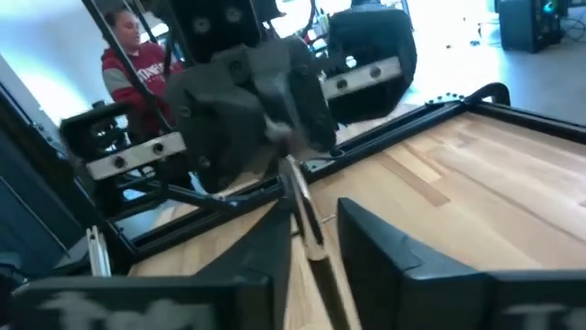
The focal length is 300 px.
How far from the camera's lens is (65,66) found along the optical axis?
3.385 m

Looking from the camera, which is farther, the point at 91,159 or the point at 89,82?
the point at 89,82

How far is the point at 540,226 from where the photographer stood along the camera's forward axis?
31.2cm

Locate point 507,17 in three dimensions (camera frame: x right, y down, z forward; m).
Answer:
(2.069, -1.386, 2.817)

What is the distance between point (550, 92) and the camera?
2045 millimetres

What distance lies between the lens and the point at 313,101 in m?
0.142

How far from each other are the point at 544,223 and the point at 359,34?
309 millimetres

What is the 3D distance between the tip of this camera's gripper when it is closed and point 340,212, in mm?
12

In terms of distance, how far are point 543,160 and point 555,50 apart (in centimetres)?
308.0

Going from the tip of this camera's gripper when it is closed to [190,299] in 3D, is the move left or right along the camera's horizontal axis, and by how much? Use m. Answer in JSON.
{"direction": "left", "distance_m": 0.022}

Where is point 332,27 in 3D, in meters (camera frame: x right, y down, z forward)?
(0.022, -0.071, 0.155)

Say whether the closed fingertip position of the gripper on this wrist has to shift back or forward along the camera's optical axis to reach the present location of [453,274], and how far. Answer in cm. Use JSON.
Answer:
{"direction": "back", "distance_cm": 5.2}

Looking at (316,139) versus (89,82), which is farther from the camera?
(89,82)

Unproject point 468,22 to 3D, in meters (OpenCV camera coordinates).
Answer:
(2.229, -1.767, 3.711)

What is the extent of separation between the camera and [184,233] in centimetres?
57.5

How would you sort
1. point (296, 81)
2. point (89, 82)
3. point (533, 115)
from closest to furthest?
point (296, 81), point (533, 115), point (89, 82)

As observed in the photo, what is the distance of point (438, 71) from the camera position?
10.660 feet

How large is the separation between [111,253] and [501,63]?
3387 mm

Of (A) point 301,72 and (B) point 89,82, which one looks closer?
(A) point 301,72

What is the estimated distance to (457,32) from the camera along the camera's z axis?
3.784 meters

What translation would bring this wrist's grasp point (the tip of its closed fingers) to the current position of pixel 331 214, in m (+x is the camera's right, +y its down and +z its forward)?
(0.054, 0.061, 0.363)

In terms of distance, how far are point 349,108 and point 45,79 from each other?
433.1cm

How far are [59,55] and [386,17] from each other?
432.2cm

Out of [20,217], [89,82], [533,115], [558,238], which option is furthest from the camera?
[89,82]

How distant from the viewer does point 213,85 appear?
13.0 cm

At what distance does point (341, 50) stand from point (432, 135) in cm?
46.1

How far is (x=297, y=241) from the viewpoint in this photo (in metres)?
0.448
